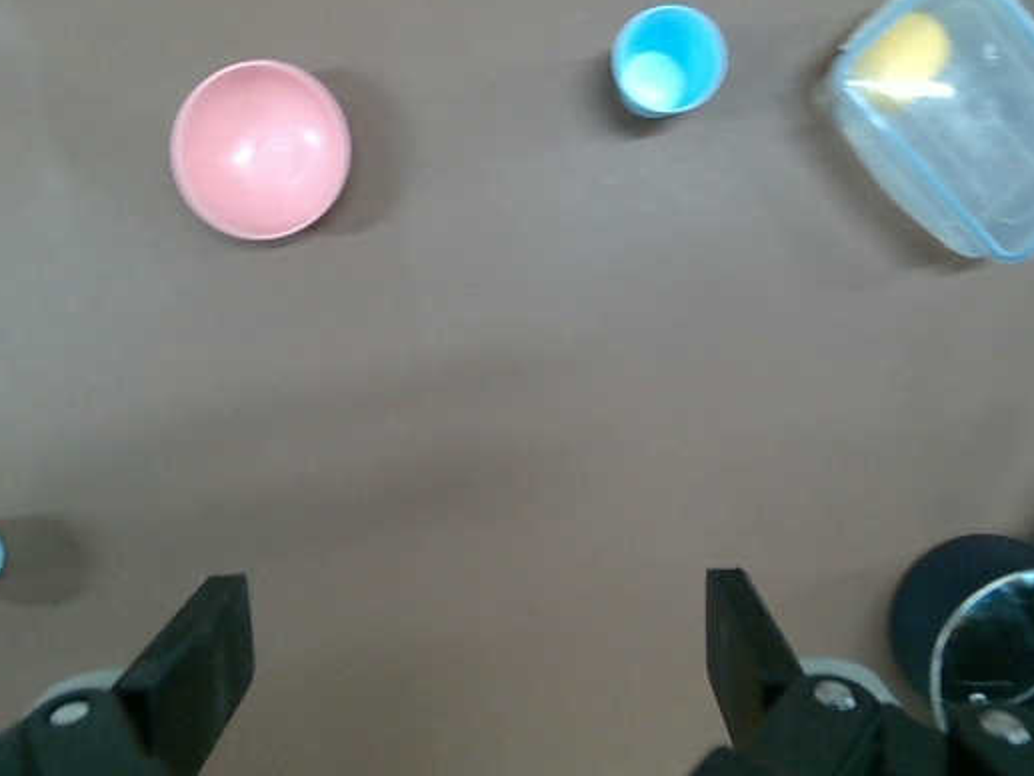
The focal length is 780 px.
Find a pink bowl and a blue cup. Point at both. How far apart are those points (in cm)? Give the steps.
Pink bowl: pixel (259, 131), depth ≈ 62.1 cm
Blue cup: pixel (673, 51), depth ≈ 61.9 cm
Offset in the image plane ≈ 33.9 cm
Depth offset = 62.1 − 61.9 = 0.2 cm
Straight-line distance = √(offset in the image plane² + depth offset²) = √(33.9² + 0.2²) = 33.9 cm
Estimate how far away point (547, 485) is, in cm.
65.3
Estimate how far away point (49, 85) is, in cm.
64.2
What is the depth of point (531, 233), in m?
0.641
